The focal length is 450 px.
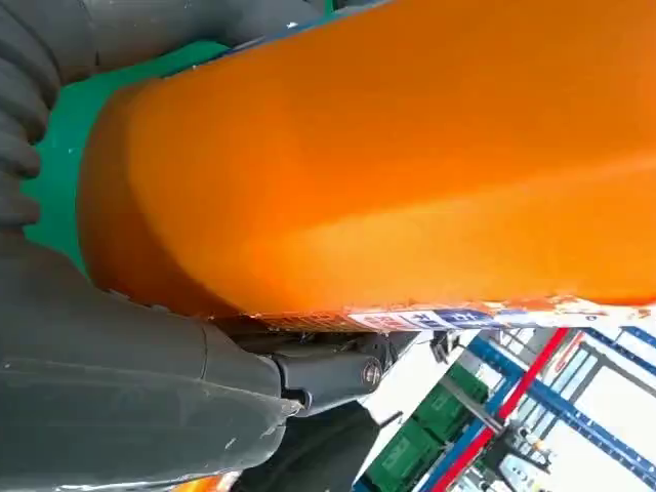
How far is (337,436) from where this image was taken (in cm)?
66.1

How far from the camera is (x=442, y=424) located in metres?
2.519

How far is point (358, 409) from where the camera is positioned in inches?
27.82

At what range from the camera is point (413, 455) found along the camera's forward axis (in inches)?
97.32

